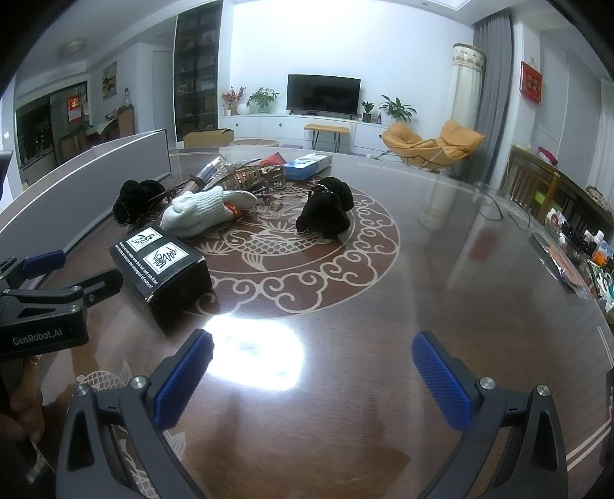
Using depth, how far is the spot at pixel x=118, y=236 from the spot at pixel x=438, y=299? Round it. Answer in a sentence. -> It comes to 39 centimetres.
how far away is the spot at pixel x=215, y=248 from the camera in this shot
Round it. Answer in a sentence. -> I'd estimate 23 centimetres.
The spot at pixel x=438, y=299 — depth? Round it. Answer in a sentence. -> The spot at pixel x=438, y=299 sits about 20 centimetres away.
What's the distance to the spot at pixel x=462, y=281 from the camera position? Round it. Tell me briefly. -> Maybe 22 centimetres.
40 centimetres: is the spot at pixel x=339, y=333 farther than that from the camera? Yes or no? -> no
